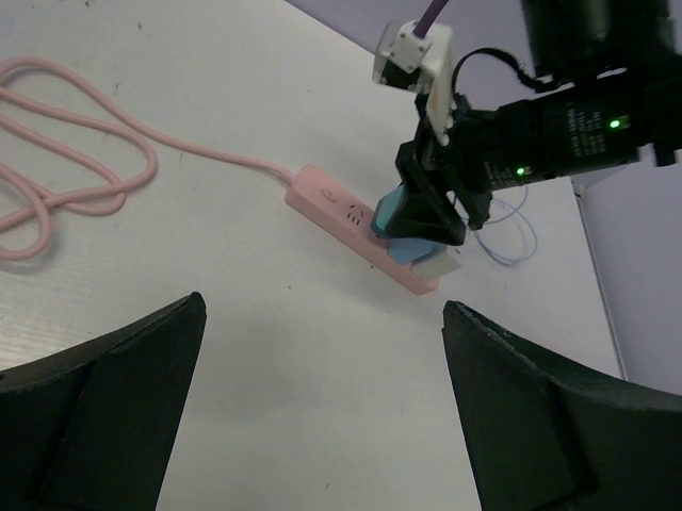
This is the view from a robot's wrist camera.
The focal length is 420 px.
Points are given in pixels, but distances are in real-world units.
how far is it the spot at pixel [42, 284] to the spot at pixel [231, 299]
No need to be exact. Tell me briefly. Answer: Best guess: 14 centimeters.
how far is it the spot at pixel [78, 477] to the spot at pixel [57, 449]
No need to be exact. Tell me briefly. Answer: Best guess: 1 centimeter.
how far is it the spot at pixel [411, 134] to the spot at pixel [321, 147]
No need to be exact. Tell me briefly. Answer: Best guess: 18 centimeters.
The spot at pixel [57, 449] is how far from the camera? No need to be exact. Tell me briefly. Answer: Roughly 7 centimeters from the viewpoint.
closest to cam between the spot at pixel [411, 134] and the spot at pixel [42, 284]? Tell me briefly. Answer: I'd say the spot at pixel [42, 284].
Let me know the depth of the spot at pixel [231, 299]. No need to be exact. Tell me briefly. Answer: That's 37 centimeters.
Which of the spot at pixel [78, 477] and the spot at pixel [439, 361] is at the front, depth-wise? Tell me briefly. Answer: the spot at pixel [78, 477]
Distance of the spot at pixel [321, 147] from the lens? No need to be exact. Tell me briefly. Answer: Depth: 50 centimeters.
